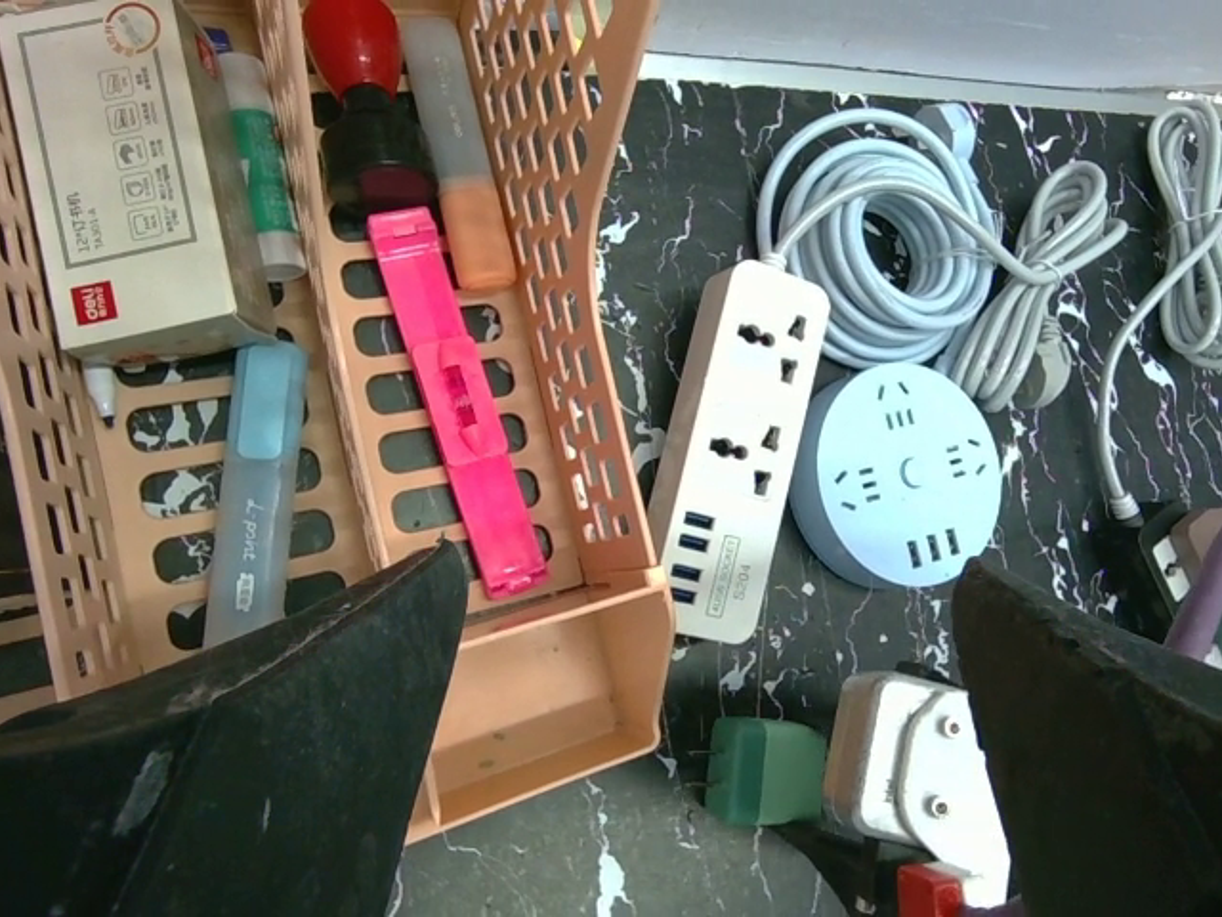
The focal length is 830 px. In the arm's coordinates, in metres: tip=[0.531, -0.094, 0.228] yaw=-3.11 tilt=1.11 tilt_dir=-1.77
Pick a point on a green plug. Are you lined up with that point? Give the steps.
Green plug: at (766, 768)
Spot straight below the gripper: (497, 593)
Gap right in the picture ≈ 0.111 m
Gap up in the picture ≈ -0.071 m
Picture right, in the arm's axes = (cos(yaw), sin(yaw)) = (cos(-3.11), sin(-3.11)) = (-1.000, -0.032)
Picture up, in the arm's axes = (-sin(yaw), cos(yaw)) = (0.032, -1.000)
Move = gap right × picture right + gap up × picture up = 0.111 × (-1.000, -0.032) + (-0.071) × (0.032, -1.000) = (-0.113, 0.067) m
Goal = tip + move = (0.531, -0.094) + (-0.113, 0.067) = (0.418, -0.027) m
Distance to move = √((-0.113)² + 0.067²) = 0.131 m
Lined up (within 0.02 m)? 0.131 ≥ 0.02, so no
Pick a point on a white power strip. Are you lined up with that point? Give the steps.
White power strip: at (766, 310)
Spot straight below the gripper: (497, 593)
Gap right in the picture ≈ 0.100 m
Gap up in the picture ≈ 0.119 m
Picture right, in the arm's axes = (cos(yaw), sin(yaw)) = (cos(-3.11), sin(-3.11)) = (-1.000, -0.032)
Picture up, in the arm's axes = (-sin(yaw), cos(yaw)) = (0.032, -1.000)
Move = gap right × picture right + gap up × picture up = 0.100 × (-1.000, -0.032) + 0.119 × (0.032, -1.000) = (-0.096, -0.122) m
Goal = tip + move = (0.531, -0.094) + (-0.096, -0.122) = (0.435, -0.216) m
Distance to move = √((-0.096)² + (-0.122)²) = 0.155 m
Lined up (within 0.02 m)? 0.155 ≥ 0.02, so no
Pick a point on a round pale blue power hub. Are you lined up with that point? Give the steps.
Round pale blue power hub: at (900, 482)
Spot straight below the gripper: (497, 593)
Gap right in the picture ≈ 0.181 m
Gap up in the picture ≈ 0.054 m
Picture right, in the arm's axes = (cos(yaw), sin(yaw)) = (cos(-3.11), sin(-3.11)) = (-1.000, -0.032)
Picture up, in the arm's axes = (-sin(yaw), cos(yaw)) = (0.032, -1.000)
Move = gap right × picture right + gap up × picture up = 0.181 × (-1.000, -0.032) + 0.054 × (0.032, -1.000) = (-0.179, -0.060) m
Goal = tip + move = (0.531, -0.094) + (-0.179, -0.060) = (0.352, -0.154) m
Distance to move = √((-0.179)² + (-0.060)²) = 0.189 m
Lined up (within 0.02 m)? 0.189 ≥ 0.02, so no
